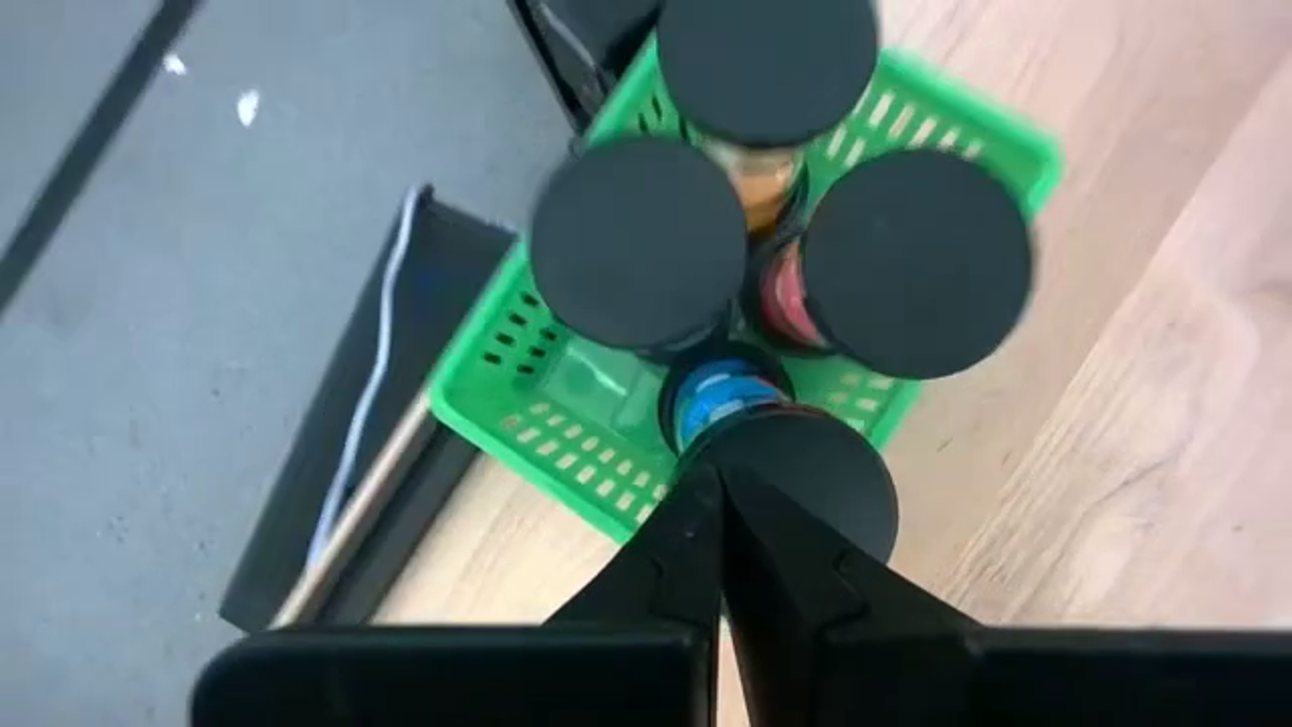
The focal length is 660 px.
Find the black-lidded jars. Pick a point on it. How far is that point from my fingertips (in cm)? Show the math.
Where the fingertips would meet: at (711, 484), depth ≈ 11.0 cm
Black-lidded jars: at (636, 241), depth ≈ 12.5 cm
Ahead = object depth - fingertip depth = 12.5 - 11.0 = 1.5 cm
Right of the fingertips ≈ -1.3 cm
Down from the fingertips ≈ -4.4 cm
Straight-line distance = sqrt(ahead^2 + right^2 + down^2) = sqrt(1.5^2 + (-1.3)^2 + (-4.4)^2) = 4.8 cm
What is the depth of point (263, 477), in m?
1.104
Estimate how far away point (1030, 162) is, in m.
0.166
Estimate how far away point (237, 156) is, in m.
1.098
